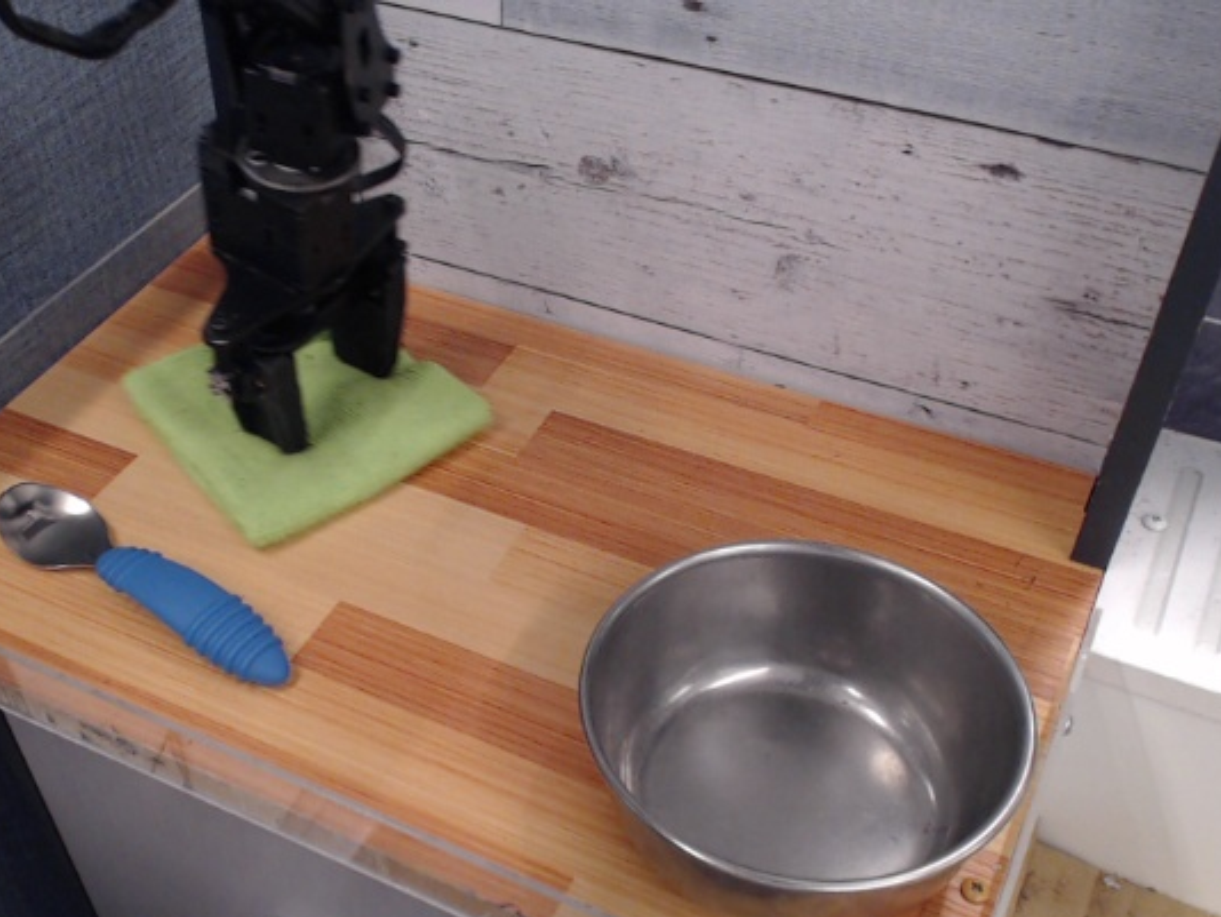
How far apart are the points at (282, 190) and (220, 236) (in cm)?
4.8
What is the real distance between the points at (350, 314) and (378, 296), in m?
0.02
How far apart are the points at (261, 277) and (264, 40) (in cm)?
8.1
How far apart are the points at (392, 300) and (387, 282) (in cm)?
1.0
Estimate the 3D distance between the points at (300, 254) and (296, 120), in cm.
4.8
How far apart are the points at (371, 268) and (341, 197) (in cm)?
5.1
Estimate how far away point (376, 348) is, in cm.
54.5
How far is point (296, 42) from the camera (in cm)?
44.0
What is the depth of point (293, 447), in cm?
51.5
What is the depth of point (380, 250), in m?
0.52
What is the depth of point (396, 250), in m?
0.53
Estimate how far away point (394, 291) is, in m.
0.53
